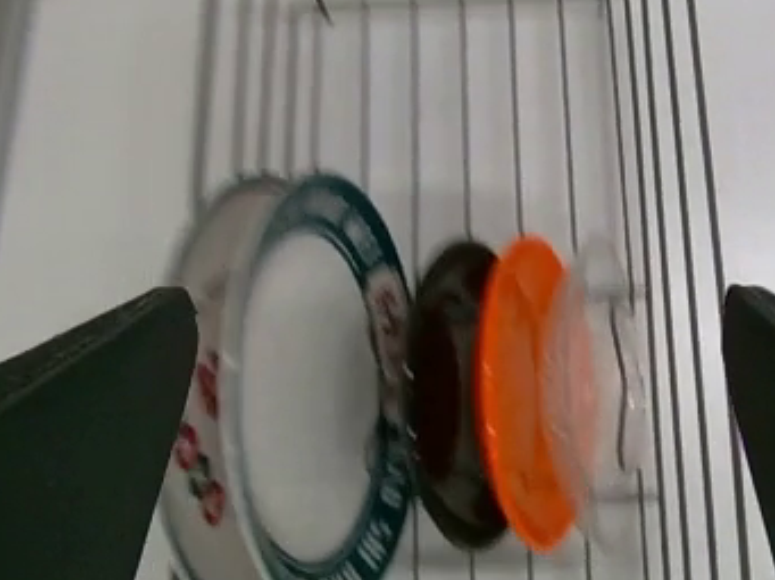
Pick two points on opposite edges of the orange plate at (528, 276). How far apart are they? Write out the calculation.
True span ≈ 13.5 cm
Edge pixels: (515, 242), (529, 544)
Span in pixels = √((529 − 515)² + (544 − 242)²) = 302 px
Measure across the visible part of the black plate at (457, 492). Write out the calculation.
True span ≈ 13.5 cm
Edge pixels: (448, 247), (461, 547)
Span in pixels = √((461 − 448)² + (547 − 247)²) = 300 px
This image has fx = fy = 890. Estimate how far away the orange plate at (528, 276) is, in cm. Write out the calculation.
Distance from the camera = focal length × true span / span in pixels = 890 × 13.5 / 302 = 39.8 cm
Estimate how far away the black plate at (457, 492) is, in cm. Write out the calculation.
Distance from the camera = focal length × true span / span in pixels = 890 × 13.5 / 300 = 40.0 cm
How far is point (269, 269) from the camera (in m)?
0.378
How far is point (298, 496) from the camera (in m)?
0.389
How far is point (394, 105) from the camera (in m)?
0.560
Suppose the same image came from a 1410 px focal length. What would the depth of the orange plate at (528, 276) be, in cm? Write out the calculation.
Distance from the camera = focal length × true span / span in pixels = 1410 × 13.5 / 302 = 63.0 cm
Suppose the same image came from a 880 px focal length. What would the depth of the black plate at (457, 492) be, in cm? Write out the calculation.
Distance from the camera = focal length × true span / span in pixels = 880 × 13.5 / 300 = 39.6 cm
